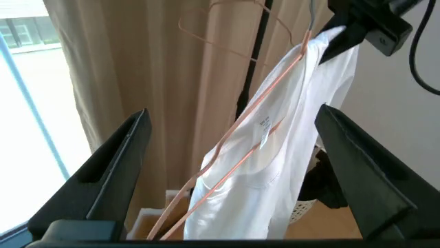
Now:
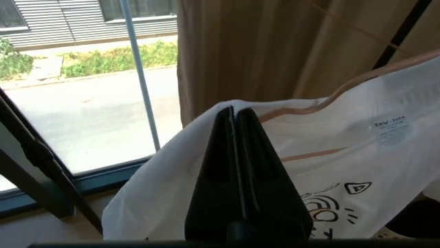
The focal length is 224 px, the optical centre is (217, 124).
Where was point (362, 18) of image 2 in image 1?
[233, 41]
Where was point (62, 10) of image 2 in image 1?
out of view
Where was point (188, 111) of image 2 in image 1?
[95, 144]
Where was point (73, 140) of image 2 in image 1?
out of view
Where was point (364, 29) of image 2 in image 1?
[237, 49]
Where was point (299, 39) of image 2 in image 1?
[188, 62]
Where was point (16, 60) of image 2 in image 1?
out of view
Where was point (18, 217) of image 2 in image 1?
out of view
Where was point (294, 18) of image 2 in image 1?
[179, 45]
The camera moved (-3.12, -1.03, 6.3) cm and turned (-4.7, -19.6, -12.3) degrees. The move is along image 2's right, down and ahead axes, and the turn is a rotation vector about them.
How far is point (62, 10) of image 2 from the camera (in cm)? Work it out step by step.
Same point in image 1: out of view, so can't triangulate
Depth ~ 62.9 cm
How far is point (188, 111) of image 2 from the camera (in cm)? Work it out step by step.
Same point in image 1: (95, 144)
Lens distortion: small
With the camera's turn undone = (95, 144) rotated by (4.7, 19.6, 12.3) degrees = (182, 109)
Disparity in x = 182 - 188 = -6 px, too small to triangulate
Depth ~ 72.5 cm
